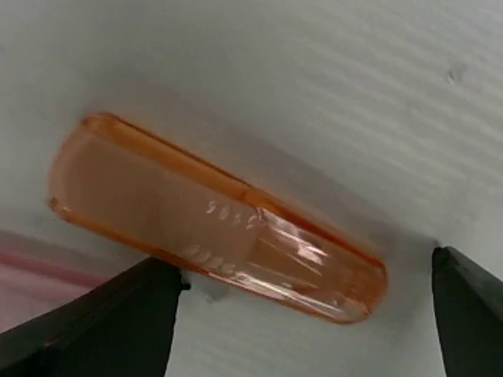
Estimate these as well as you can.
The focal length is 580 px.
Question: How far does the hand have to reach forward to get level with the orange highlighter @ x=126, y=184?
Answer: About 6 millimetres, forward only.

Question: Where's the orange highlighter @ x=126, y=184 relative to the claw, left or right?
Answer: The answer is left.

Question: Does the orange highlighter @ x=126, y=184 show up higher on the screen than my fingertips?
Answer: Yes.

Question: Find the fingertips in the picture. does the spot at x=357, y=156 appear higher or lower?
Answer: The spot at x=357, y=156 is higher in the picture.

